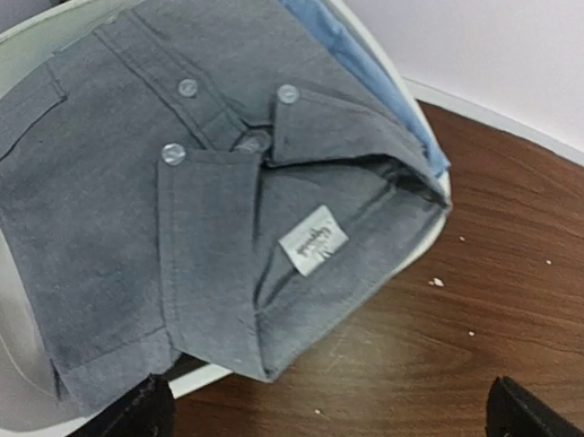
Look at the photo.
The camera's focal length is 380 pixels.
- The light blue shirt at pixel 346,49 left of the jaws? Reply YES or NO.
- NO
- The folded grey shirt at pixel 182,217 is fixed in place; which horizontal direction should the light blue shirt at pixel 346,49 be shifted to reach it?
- left
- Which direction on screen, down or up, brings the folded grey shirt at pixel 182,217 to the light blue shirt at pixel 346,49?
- up
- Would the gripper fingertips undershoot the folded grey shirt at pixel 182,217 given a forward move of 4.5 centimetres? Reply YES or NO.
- YES
